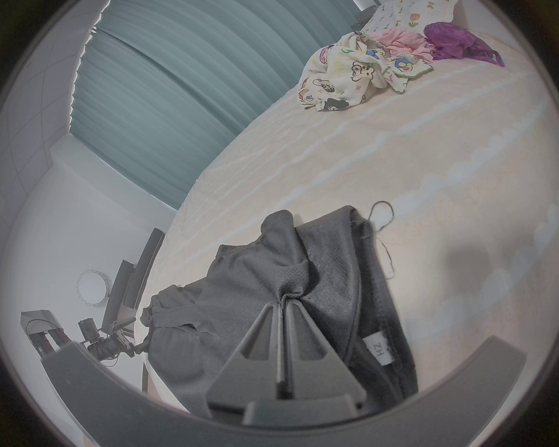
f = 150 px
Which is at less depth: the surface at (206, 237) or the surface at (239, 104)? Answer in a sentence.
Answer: The surface at (206, 237) and the surface at (239, 104) differ in depth, and the closer of them is the surface at (206, 237).
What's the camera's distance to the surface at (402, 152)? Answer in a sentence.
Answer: Seen from the camera, the surface at (402, 152) lies at a depth of 10.4 cm.
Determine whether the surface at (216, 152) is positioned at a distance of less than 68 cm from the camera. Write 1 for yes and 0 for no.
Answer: 0
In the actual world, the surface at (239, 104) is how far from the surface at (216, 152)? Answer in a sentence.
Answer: The straight-line distance between the surface at (239, 104) and the surface at (216, 152) is 60.5 cm.
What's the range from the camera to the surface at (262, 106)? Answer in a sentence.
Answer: The camera depth at the surface at (262, 106) is 115.8 cm.
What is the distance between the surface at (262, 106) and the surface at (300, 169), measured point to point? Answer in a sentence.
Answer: The direct distance between the surface at (262, 106) and the surface at (300, 169) works out to 139.2 cm.
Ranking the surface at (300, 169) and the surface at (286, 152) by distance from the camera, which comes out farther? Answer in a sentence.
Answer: Between the surface at (300, 169) and the surface at (286, 152), the greater distance from the camera belongs to the surface at (286, 152).
